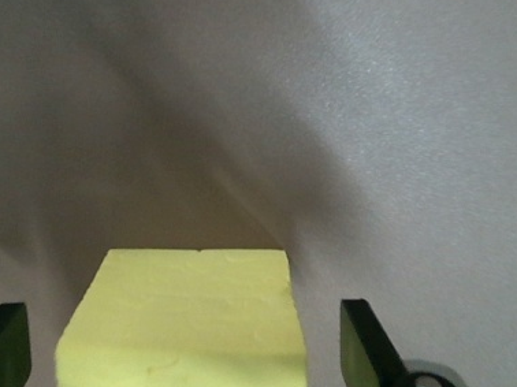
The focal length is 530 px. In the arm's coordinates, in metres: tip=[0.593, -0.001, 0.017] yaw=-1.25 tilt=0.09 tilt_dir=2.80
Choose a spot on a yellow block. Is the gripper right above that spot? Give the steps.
Yellow block: at (183, 312)
Where the gripper would land: (185, 308)
Error right in the image ≈ 0.002 m
Error up in the image ≈ 0.010 m
Image right, in the arm's axes = (cos(yaw), sin(yaw)) = (cos(-1.25), sin(-1.25)) = (0.315, -0.949)
Image up, in the arm's axes = (-sin(yaw), cos(yaw)) = (0.949, 0.315)
Move = error right * image right + error up * image up = 0.002 * (0.315, -0.949) + 0.010 * (0.949, 0.315) = (0.010, 0.001) m
Goal = tip + move = (0.593, -0.001) + (0.010, 0.001) = (0.603, 0.000) m
Distance to move = sqrt(0.010^2 + 0.001^2) = 0.010 m
Lined up (within 0.02 m)? 0.010 < 0.02, so yes
